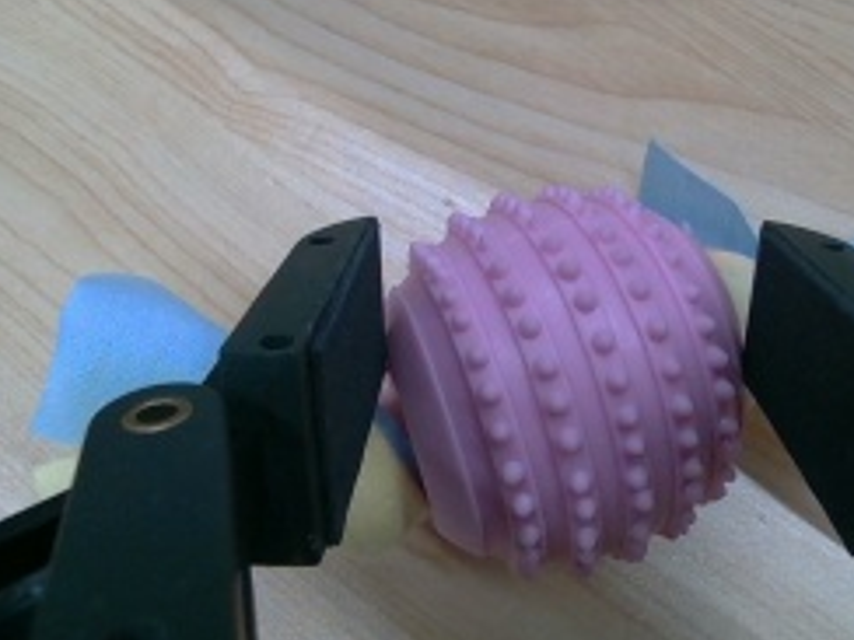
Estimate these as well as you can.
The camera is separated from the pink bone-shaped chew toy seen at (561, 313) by 9 centimeters.
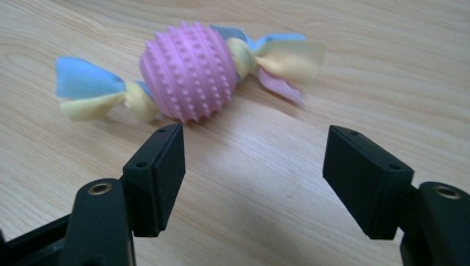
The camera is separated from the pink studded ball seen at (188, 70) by 12 centimeters.
